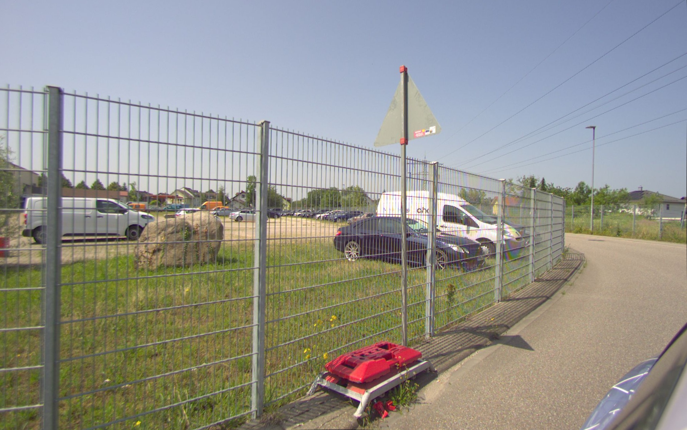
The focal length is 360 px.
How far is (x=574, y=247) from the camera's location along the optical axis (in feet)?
54.8

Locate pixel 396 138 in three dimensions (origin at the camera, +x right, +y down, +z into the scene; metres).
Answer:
(0.63, -0.76, 3.88)

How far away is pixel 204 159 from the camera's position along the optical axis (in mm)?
2364

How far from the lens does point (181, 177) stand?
7.40ft

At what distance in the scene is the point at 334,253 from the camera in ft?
41.2

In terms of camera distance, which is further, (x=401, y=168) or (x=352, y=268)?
(x=352, y=268)

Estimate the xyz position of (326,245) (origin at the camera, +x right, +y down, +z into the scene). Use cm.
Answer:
(-54, 144, 1521)

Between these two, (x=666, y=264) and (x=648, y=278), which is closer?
(x=648, y=278)

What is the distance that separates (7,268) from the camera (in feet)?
27.9

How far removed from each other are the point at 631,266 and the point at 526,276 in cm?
499

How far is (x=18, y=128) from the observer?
6.12ft

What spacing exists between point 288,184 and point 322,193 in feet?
1.38

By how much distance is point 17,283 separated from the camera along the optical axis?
7.23 meters

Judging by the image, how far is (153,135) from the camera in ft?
7.13

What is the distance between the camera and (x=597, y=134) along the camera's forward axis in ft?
84.7

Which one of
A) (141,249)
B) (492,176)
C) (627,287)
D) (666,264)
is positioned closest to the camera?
(492,176)

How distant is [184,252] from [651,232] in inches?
1039

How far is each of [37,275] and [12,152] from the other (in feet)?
11.9

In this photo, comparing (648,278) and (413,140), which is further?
(648,278)

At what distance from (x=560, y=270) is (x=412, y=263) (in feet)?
13.1

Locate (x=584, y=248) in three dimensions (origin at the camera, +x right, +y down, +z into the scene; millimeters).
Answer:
(11035, 1638, 15951)

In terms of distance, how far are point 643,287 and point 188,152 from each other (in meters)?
9.34

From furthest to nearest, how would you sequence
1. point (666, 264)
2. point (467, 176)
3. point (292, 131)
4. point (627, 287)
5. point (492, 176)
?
1. point (666, 264)
2. point (627, 287)
3. point (492, 176)
4. point (467, 176)
5. point (292, 131)
